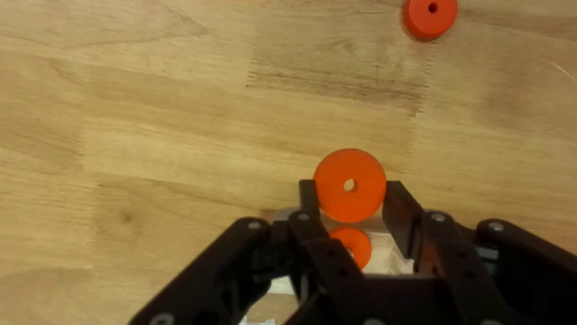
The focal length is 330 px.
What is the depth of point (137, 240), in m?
0.251
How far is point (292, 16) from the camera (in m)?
0.239
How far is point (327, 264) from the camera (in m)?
0.091
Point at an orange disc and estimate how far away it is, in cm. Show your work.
Pixel: (349, 204)
Edge pixels: (343, 149), (359, 221)
Apparent size = sqrt((359 - 343)^2 + (221 - 149)^2) = 74 px
Physical size: about 3.6 cm
Distance from the camera = focal length * physical size / apparent size = 330 * 3.6 / 74 = 16.1 cm
